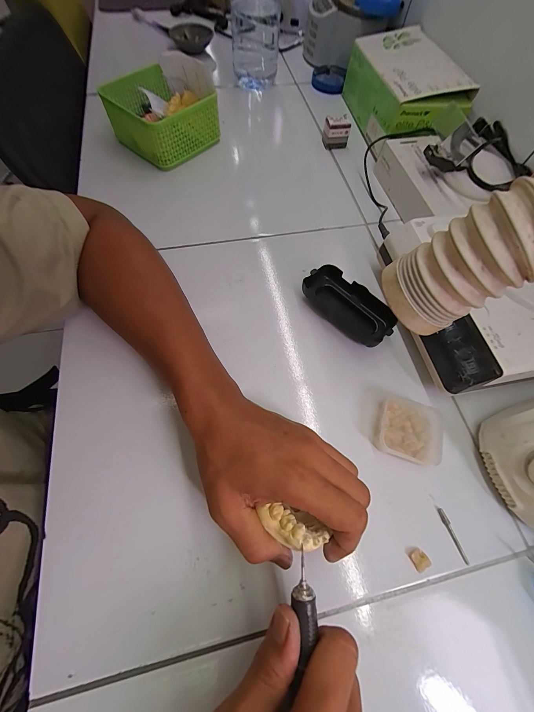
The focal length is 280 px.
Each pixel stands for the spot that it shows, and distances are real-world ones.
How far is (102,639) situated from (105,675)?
2.1 centimetres

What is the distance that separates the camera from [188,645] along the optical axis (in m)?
0.206

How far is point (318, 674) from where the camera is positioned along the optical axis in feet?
0.512

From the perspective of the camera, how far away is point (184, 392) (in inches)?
8.92

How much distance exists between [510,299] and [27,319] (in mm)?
447

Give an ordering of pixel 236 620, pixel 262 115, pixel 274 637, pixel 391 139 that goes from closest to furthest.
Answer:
pixel 274 637 → pixel 236 620 → pixel 391 139 → pixel 262 115

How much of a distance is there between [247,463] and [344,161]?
0.532 m

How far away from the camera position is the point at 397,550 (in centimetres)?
23.7

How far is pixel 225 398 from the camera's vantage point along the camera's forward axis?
0.756ft

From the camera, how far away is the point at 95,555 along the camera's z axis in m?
0.229

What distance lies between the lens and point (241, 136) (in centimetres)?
58.5

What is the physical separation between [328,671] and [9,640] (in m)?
0.271

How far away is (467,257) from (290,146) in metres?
0.731

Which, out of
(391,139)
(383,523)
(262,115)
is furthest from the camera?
(262,115)

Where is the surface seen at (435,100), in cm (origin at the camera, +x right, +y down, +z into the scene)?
(24.0, -36.4, 39.5)

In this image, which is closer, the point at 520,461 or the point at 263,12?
the point at 520,461

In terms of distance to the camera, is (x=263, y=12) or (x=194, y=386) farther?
(x=263, y=12)

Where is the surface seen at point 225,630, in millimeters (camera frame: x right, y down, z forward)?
(-31, 208, 210)

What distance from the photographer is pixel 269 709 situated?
152 millimetres

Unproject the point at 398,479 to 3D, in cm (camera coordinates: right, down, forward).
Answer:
(12.3, 11.5, 25.9)

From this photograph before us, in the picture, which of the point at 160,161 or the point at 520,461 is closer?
the point at 520,461

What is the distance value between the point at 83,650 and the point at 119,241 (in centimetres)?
33.4

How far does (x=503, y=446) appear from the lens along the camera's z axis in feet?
0.805
